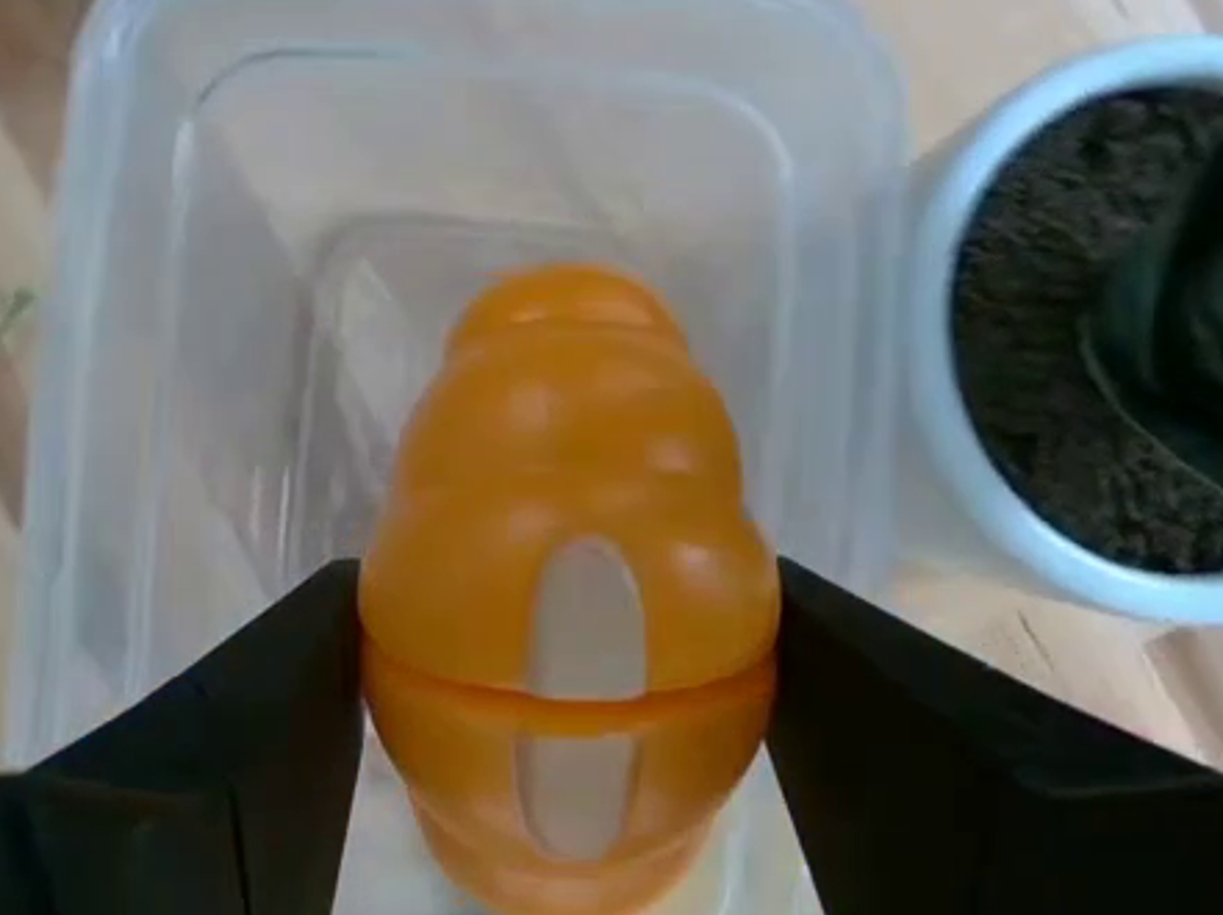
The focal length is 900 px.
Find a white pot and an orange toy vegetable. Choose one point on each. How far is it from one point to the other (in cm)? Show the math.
White pot: at (974, 530), depth ~ 14.9 cm
Orange toy vegetable: at (567, 569), depth ~ 7.9 cm
Difference across the image ~ 7.5 cm
Depth difference = 14.9 - 7.9 = 7.0 cm
Straight-line distance = sqrt(difference across the image**2 + depth difference**2) = sqrt(7.5**2 + 7.0**2) = 10.3 cm
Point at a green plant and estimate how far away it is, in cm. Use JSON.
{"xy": [1221, 320], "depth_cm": 10.3}
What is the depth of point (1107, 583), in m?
0.139
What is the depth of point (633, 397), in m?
0.087
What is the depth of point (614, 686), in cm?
7.9
